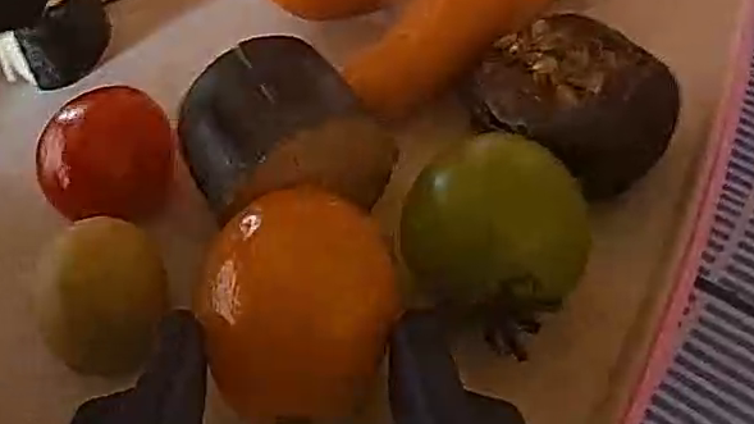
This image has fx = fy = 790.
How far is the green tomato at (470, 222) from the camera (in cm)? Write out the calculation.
True span ≈ 3.3 cm
Edge pixels: (407, 190), (580, 279)
Span in pixels = √((580 - 407)² + (279 - 190)²) = 195 px
Distance = focal length × true span / span in pixels = 790 × 3.3 / 195 = 13.4 cm
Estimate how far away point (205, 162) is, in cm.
14.0
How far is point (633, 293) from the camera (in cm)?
13.5
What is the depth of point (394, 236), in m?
0.15
